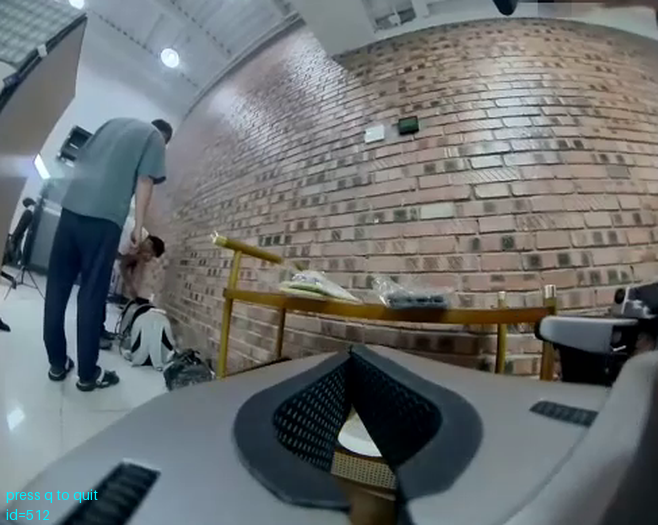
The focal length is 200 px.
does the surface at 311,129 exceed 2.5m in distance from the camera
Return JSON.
{"answer": false}
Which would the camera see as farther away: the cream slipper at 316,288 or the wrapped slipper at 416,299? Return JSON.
{"answer": "cream slipper"}
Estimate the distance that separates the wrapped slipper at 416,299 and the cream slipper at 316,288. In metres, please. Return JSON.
{"answer_m": 0.153}
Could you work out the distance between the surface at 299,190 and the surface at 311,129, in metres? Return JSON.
{"answer_m": 0.426}
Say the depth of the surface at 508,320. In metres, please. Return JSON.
{"answer_m": 0.216}
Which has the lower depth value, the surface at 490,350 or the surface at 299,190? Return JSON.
{"answer": "surface at 490,350"}
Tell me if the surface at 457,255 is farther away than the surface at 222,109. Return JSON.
{"answer": false}
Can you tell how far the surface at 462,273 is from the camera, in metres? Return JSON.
{"answer_m": 0.525}
